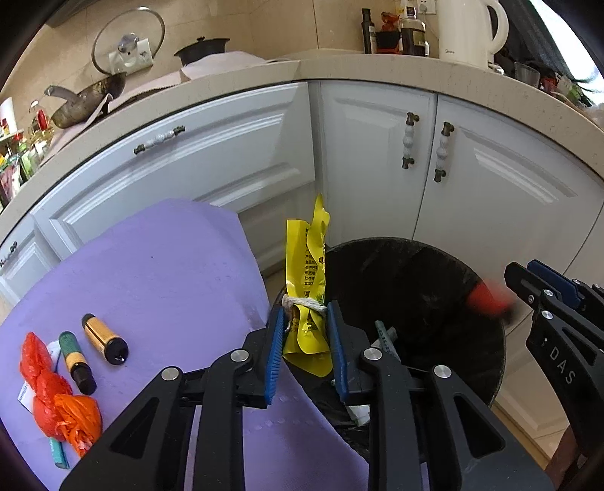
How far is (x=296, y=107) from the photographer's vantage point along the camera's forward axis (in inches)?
20.35

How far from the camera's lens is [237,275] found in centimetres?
18.2

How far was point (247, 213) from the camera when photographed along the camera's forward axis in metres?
0.693

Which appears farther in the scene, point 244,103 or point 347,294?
point 244,103

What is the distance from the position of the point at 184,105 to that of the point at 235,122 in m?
0.133

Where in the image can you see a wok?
(87, 101)

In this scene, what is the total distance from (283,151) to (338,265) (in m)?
0.412

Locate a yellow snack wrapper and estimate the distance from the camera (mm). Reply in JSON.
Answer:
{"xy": [305, 257], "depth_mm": 119}

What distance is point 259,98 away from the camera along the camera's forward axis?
1.476 ft

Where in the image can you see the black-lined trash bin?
(502,340)

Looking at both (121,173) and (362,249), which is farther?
(121,173)

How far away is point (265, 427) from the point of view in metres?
0.096

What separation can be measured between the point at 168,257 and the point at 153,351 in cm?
10.1

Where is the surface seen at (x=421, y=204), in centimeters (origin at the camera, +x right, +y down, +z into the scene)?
(25.2, -10.7, 44.8)

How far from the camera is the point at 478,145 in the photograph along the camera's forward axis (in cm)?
27.1

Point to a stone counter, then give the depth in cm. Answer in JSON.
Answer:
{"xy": [377, 71], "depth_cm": 32.7}

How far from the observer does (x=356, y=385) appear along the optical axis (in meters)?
0.065

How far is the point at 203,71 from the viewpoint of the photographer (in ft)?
1.324

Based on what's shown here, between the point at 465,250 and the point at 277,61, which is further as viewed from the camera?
the point at 277,61

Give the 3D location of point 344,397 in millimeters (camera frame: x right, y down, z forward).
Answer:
(13, 47, 64)

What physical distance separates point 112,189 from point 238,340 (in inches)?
19.09

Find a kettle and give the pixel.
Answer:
(471,30)

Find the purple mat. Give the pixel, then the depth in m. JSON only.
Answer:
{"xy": [150, 264], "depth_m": 0.198}
